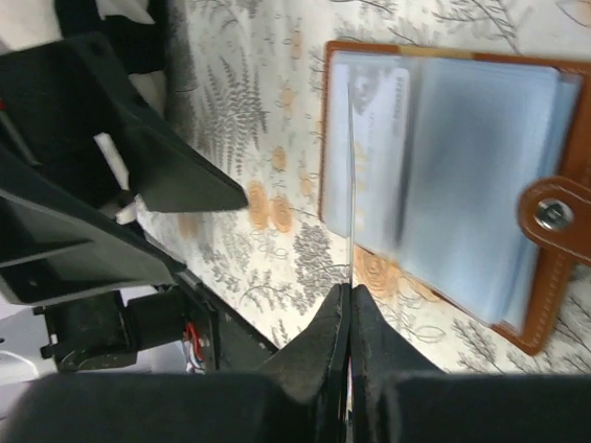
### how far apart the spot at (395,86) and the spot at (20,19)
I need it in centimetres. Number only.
34.3

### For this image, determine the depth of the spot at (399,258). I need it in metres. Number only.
0.212

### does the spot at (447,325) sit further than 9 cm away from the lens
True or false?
true

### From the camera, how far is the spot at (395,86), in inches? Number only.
7.7

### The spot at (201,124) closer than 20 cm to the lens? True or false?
false

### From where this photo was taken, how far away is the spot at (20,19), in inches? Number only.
15.5

